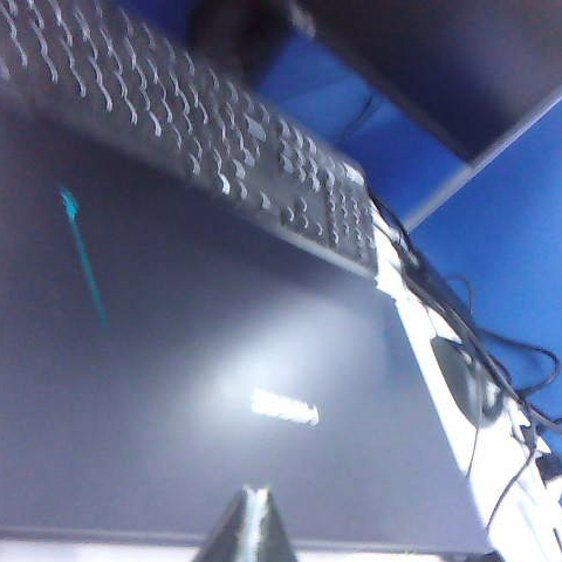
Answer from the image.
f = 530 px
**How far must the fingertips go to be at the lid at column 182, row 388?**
about 0.191 m

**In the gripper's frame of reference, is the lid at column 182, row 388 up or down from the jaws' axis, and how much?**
down by 0.103 m

